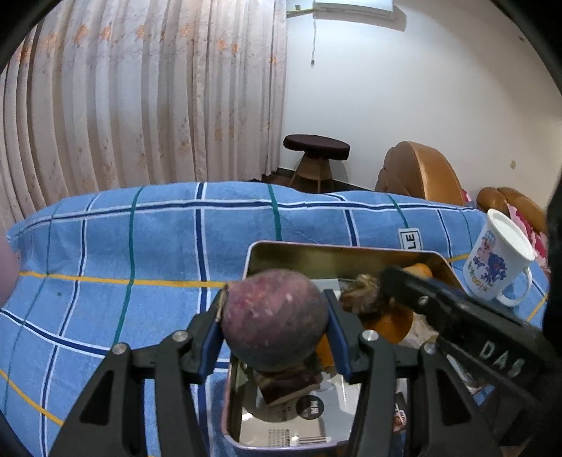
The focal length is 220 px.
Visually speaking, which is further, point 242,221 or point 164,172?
point 164,172

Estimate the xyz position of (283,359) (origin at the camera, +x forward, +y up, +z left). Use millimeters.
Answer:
(78, -49, -4)

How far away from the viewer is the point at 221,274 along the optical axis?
0.652 feet

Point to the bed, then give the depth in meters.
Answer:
(141, 253), 0.188 meters

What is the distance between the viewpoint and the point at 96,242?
182mm

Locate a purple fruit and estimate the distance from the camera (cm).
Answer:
[274, 316], 7.8 cm

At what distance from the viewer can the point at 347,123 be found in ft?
6.339

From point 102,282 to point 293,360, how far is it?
21.1 centimetres

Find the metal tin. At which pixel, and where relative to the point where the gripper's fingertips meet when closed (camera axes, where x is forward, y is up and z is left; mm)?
[337, 251], offset (51, 25, -55)

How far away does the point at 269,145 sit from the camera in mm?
2074

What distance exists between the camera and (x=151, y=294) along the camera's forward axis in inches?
6.84

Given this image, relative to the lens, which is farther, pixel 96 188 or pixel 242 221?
pixel 96 188

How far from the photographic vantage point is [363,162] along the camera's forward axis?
6.937 ft

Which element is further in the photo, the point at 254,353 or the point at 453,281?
the point at 453,281

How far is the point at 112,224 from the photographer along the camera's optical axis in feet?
0.614

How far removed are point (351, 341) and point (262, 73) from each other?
82.20 inches

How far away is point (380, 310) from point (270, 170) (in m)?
2.300

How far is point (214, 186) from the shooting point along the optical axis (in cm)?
22.0

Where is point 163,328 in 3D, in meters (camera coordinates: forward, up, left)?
(0.151, -0.073, 0.092)

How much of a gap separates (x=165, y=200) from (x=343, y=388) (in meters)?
0.236
